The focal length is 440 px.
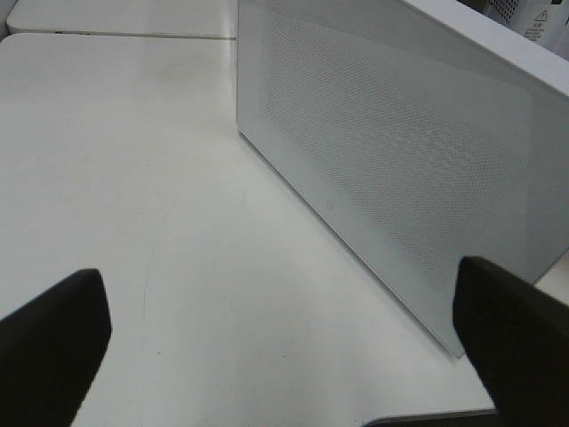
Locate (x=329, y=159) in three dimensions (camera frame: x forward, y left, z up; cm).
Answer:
(41.0, -4.4, 3.2)

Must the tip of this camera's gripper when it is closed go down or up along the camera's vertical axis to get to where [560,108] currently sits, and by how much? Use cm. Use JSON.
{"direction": "up", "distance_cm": 7.5}

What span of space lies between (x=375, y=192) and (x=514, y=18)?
0.28m

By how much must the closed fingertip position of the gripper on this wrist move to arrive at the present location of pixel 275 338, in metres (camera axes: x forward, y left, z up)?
(0.268, 0.007, -0.096)

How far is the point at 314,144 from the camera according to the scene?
0.42m

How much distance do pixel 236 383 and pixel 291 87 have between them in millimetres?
265

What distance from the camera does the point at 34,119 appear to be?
551 millimetres

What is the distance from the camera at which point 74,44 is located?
2.196 feet

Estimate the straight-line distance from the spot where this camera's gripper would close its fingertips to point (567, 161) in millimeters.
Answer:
190

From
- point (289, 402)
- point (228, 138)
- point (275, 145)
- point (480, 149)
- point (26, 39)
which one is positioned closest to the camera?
point (480, 149)

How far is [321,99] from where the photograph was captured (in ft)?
1.25

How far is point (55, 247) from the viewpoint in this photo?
0.43 meters

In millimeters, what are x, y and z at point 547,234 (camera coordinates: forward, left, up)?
(256, -153, -23)

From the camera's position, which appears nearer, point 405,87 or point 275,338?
point 405,87

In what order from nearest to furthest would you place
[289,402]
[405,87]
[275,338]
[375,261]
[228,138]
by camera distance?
1. [405,87]
2. [289,402]
3. [275,338]
4. [375,261]
5. [228,138]

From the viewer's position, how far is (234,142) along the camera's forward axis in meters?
0.55

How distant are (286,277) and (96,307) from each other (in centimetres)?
32.5

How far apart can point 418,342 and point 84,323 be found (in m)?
0.35

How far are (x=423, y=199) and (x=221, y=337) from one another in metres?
0.21

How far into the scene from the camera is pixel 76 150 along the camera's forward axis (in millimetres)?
522

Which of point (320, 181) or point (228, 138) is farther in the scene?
point (228, 138)

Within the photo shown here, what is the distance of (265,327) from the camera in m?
0.40

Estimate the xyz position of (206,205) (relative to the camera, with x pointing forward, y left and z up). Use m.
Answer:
(0.482, 0.084, -0.013)

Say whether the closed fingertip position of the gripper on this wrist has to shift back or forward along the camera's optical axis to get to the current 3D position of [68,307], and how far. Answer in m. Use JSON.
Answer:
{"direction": "back", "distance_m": 0.021}

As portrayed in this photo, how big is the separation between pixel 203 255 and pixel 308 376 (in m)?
0.15

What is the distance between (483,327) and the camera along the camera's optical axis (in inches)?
4.25
